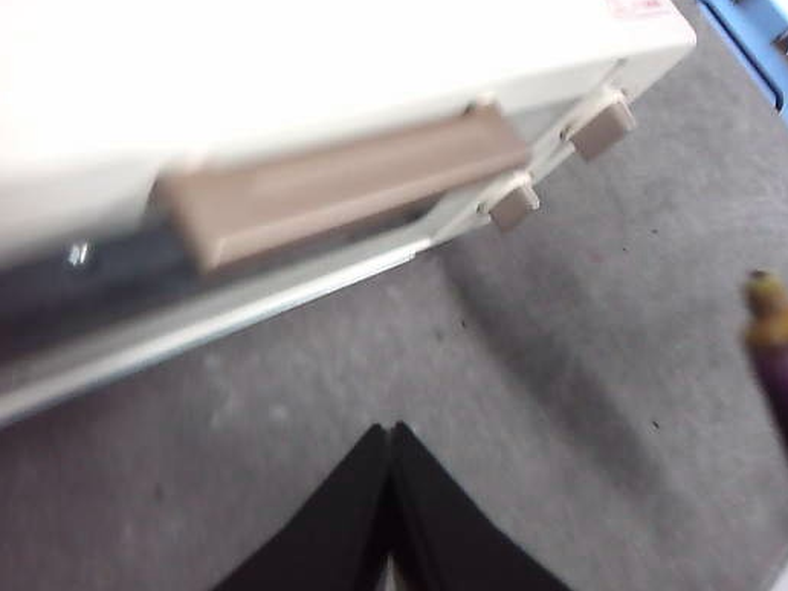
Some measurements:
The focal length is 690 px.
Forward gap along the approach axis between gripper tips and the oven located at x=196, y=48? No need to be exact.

Around 9cm

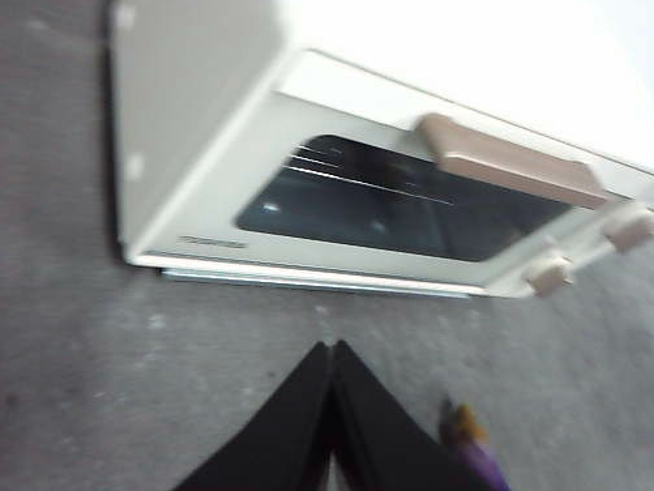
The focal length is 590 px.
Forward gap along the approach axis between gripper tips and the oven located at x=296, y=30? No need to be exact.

Around 13cm

